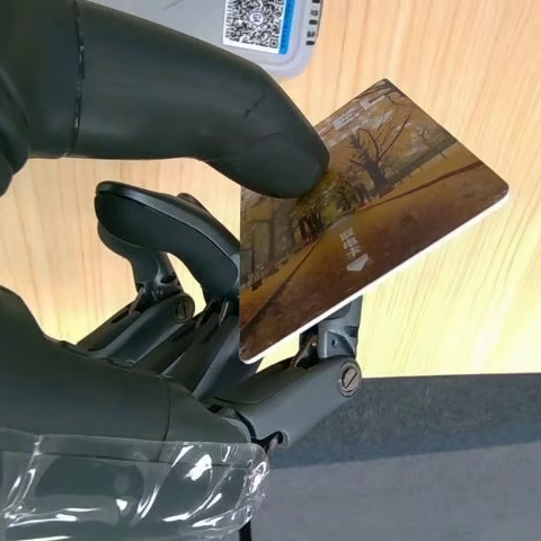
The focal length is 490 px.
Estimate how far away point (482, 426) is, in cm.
163.8
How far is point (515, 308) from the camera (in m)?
0.334
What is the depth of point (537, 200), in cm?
28.8
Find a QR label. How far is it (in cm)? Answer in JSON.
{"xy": [256, 28], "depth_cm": 18.6}
